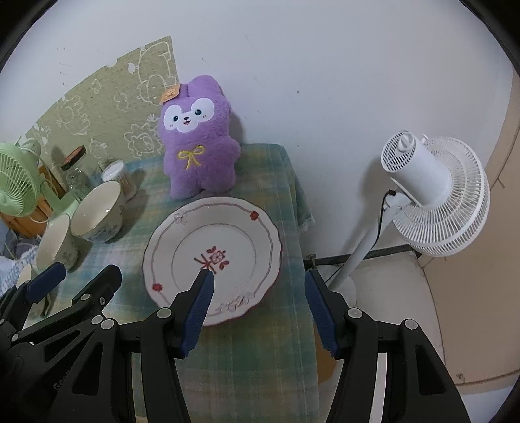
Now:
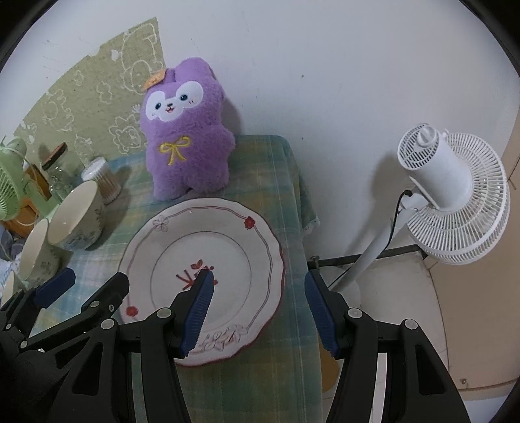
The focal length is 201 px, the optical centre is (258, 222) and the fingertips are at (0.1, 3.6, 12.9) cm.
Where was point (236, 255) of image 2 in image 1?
[244, 241]
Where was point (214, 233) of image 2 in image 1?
[225, 224]
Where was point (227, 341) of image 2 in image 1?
[239, 304]
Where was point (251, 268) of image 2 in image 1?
[256, 250]
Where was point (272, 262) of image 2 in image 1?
[272, 244]
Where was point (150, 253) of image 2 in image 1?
[172, 241]
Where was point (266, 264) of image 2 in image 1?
[268, 246]
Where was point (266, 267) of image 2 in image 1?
[267, 249]
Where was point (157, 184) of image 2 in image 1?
[174, 185]
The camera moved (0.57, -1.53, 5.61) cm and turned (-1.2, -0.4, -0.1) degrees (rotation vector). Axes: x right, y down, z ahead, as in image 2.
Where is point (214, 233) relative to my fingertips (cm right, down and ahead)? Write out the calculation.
Match in image 1: (225, 224)
Lens distortion: small
Corrected for the turn = (225, 224) rotated by (1.2, 0.4, 0.1) degrees = (226, 220)
Shift in y = 220 − 233 = -13 px
Pixels from centre = 220 − 222 = -2 px
Depth = (focal length × move down − pixels from centre × move ahead) ÷ shift = (201 × (-1.53) − (-2) × 5.61) ÷ (-13) = (-307.53 − (-11.22)) ÷ (-13) = -296.31 ÷ (-13) = 22.8 cm
Right of the camera = (x − centre x) × depth ÷ focal length = (214 − 258) × 22.8 ÷ 201 = -5.0 cm
Down from the camera = (y − centre y) × depth ÷ focal length = (233 − 222) × 22.8 ÷ 201 = 1.2 cm
Offset = (right, down, depth) − fingertips = (-5.0, 1.2, 22.8) − (0.1, 3.6, 12.9) = (-5.1, -2.4, 9.9) cm
Between the fingers? no
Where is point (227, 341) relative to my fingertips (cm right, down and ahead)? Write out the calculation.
Match in image 1: (239, 304)
Lens distortion: too large to triangulate
Depth by eye ≈ 13.9 cm
Right of the camera ≈ -2.5 cm
Down from the camera ≈ 9.5 cm
Offset = (right, down, depth) − fingertips = (-2.5, 9.5, 13.9) − (0.1, 3.6, 12.9) = (-2.6, 5.9, 1.0) cm
Between the fingers? no
